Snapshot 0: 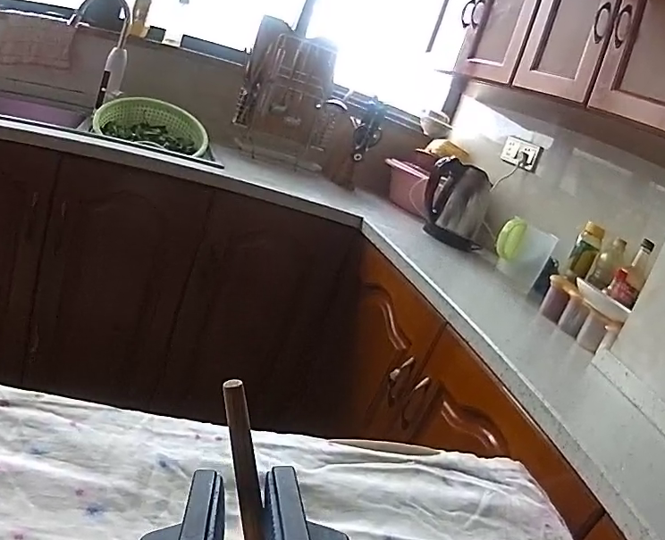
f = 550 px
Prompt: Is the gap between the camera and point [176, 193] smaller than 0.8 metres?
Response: no

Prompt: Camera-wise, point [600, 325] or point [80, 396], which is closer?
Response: point [600, 325]

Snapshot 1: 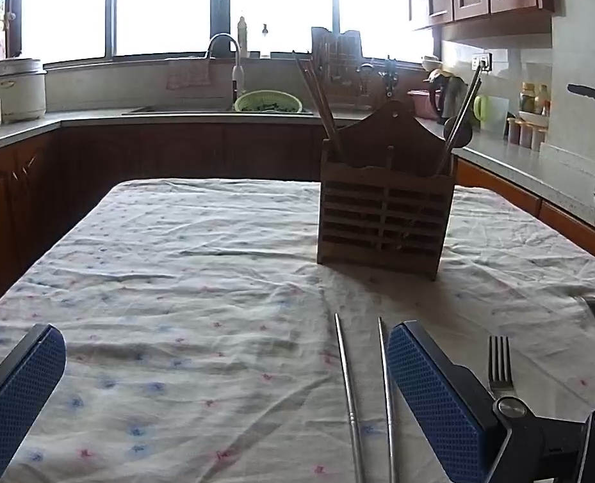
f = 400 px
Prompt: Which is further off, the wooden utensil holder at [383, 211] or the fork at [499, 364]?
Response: the wooden utensil holder

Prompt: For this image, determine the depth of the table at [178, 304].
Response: 0.35 metres

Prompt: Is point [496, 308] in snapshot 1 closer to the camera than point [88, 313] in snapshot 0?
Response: yes

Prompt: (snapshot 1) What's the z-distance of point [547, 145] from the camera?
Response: 1.03 metres

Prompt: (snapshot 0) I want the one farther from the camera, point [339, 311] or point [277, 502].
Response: point [339, 311]

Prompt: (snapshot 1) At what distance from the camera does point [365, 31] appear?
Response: 2.06 metres

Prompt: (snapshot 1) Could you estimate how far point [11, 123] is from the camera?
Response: 1.28 metres

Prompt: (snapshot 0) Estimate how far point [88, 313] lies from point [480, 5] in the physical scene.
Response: 1.42 metres

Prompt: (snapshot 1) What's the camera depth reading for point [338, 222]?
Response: 0.43 metres

